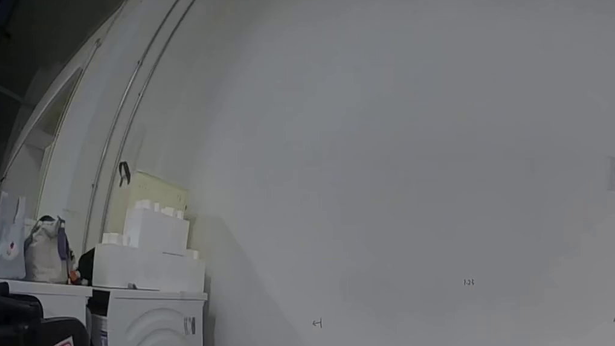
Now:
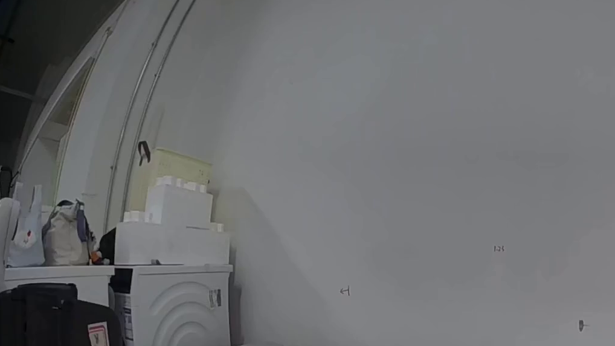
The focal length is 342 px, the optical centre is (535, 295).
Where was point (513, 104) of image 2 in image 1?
[483, 138]
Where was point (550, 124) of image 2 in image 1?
[519, 158]
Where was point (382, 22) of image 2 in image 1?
[360, 53]
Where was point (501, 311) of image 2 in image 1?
[472, 344]
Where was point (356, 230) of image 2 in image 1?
[329, 263]
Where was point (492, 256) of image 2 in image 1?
[462, 290]
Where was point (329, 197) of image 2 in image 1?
[303, 228]
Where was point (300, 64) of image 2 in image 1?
[279, 93]
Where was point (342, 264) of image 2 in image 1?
[315, 295]
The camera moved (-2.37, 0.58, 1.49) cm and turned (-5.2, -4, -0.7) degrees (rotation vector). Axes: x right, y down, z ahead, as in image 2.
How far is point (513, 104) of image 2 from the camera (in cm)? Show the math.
Same point in image 1: (483, 138)
Lens distortion: too large to triangulate
Depth: about 129.5 cm
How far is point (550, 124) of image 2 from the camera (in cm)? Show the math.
Same point in image 1: (519, 158)
Lens distortion: too large to triangulate
Depth: about 130.8 cm
